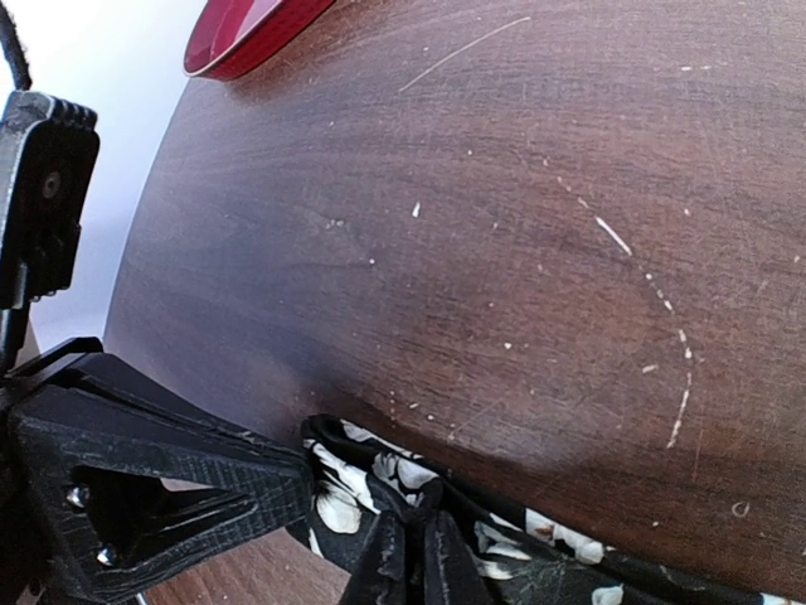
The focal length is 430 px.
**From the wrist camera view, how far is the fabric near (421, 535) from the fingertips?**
1.1cm

